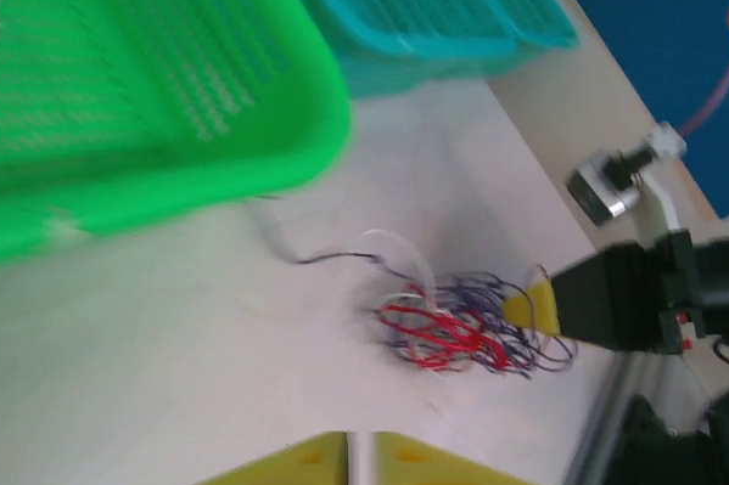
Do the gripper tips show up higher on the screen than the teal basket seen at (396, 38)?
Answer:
No
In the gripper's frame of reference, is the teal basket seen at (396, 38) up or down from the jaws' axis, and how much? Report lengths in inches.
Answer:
Up: 3.0 in
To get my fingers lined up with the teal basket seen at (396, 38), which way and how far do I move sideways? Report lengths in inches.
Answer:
Right: 0.8 in
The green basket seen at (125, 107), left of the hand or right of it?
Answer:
Left
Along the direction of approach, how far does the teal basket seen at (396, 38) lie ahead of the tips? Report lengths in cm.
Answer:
22.3 cm
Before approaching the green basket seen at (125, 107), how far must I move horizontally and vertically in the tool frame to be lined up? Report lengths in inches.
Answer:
Left: 4.9 in, then up: 1.7 in
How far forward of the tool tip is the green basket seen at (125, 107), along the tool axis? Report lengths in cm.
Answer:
19.6 cm
